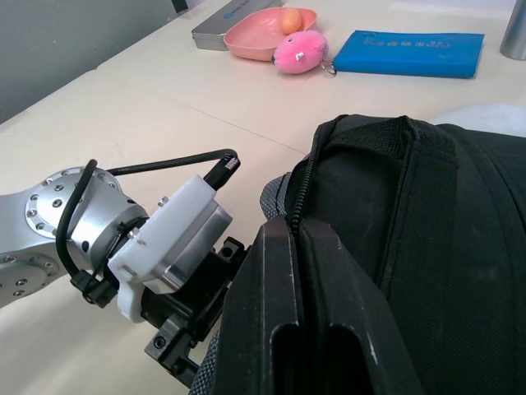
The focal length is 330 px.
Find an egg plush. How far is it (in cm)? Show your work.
Location: (302, 51)
Opposite edges: (275, 64), (325, 39)
Apparent size = √((325 - 275)² + (64 - 39)²) = 56 px
True size ≈ 7.7 cm
Depth = focal length × true size / apparent size = 330 × 7.7 / 56 = 45.4 cm
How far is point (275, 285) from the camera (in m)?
0.064
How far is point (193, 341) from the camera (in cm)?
17.5
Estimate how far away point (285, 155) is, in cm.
35.2
